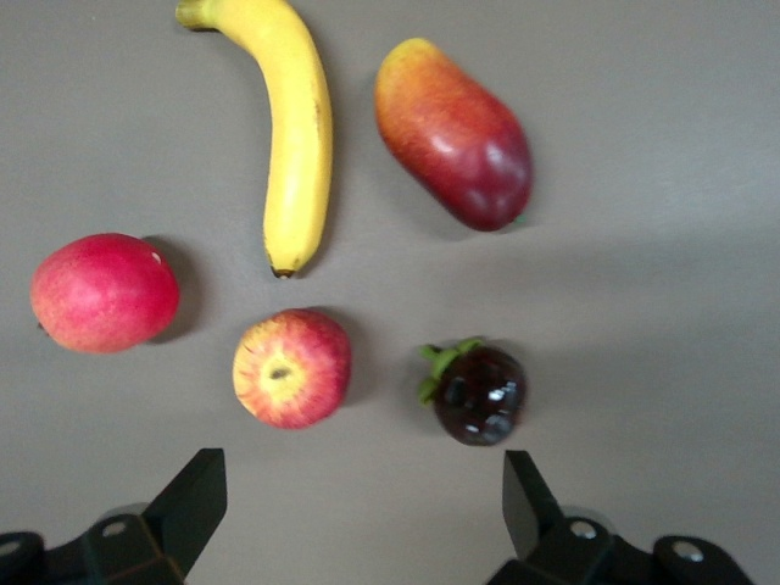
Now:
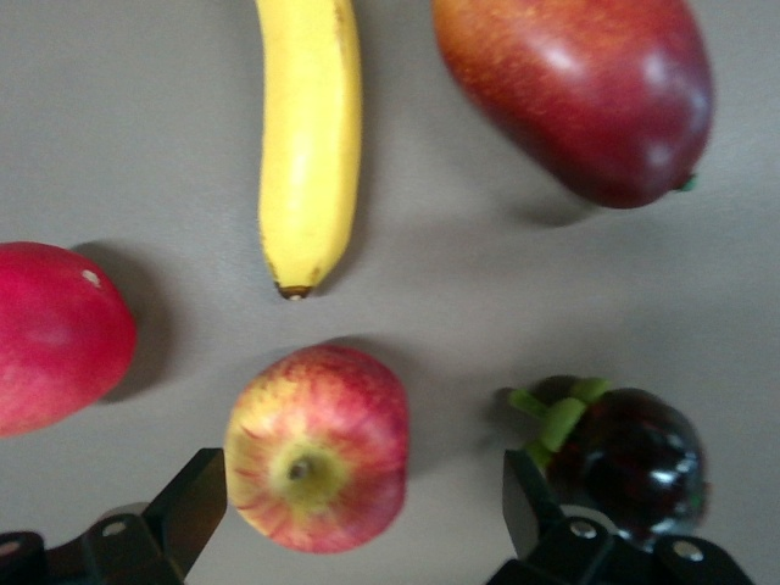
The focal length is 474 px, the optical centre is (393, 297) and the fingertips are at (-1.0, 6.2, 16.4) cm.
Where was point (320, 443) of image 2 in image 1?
[290, 358]
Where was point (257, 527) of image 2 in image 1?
[250, 409]
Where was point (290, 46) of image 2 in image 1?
[288, 125]
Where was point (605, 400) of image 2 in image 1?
[470, 349]
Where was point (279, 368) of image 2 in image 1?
[269, 316]
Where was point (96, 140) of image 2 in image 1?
[161, 169]
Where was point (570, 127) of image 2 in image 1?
[444, 183]
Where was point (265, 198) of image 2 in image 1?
[267, 213]
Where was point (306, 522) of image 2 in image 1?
[279, 406]
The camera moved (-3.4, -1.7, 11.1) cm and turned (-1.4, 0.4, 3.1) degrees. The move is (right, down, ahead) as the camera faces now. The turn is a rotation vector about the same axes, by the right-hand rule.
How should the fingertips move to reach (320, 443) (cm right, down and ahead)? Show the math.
In image 1: (290, 358)
Lens distortion: small
Without the rotation = (290, 358) rotated by (1.4, -0.4, -3.1) degrees = (290, 352)
Parallax in y = 352 − 443 = -91 px
Pixels from centre = 352 − 297 = 55 px
Depth = (focal length × move down − pixels from centre × move ahead) / parallax = (474 × (-1.7) − 55 × 11.1) / (-91) = (-805.8 − 610.5) / (-91) = -1416.3 / (-91) = 15.6 cm
Right of the camera = (x − centre x) × depth / focal length = (320 − 393) × 15.6 / 474 = -2.4 cm
Down from the camera = (y − centre y) × depth / focal length = (443 − 297) × 15.6 / 474 = 4.8 cm
Offset = (right, down, depth) − fingertips = (-2.4, 4.8, 15.6) − (-1.0, 6.2, 16.4) = (-1.4, -1.4, -0.8) cm
Is that point where the fingertips would close? maybe
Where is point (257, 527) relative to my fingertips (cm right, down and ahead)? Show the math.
In image 1: (250, 409)
Lens distortion: small
Without the rotation = (250, 409) rotated by (1.4, -0.4, -3.1) degrees = (253, 405)
Parallax in y = 405 − 527 = -122 px
Pixels from centre = 405 − 297 = 108 px
Depth = (focal length × move down − pixels from centre × move ahead) / parallax = (474 × (-1.7) − 108 × 11.1) / (-122) = (-805.8 − 1198.8) / (-122) = -2004.6 / (-122) = 16.4 cm
Right of the camera = (x − centre x) × depth / focal length = (257 − 393) × 16.4 / 474 = -4.7 cm
Down from the camera = (y − centre y) × depth / focal length = (527 − 297) × 16.4 / 474 = 8.0 cm
Offset = (right, down, depth) − fingertips = (-4.7, 8.0, 16.4) − (-1.0, 6.2, 16.4) = (-3.7, 1.8, 0.0) cm
Is that point where the fingertips would close? maybe
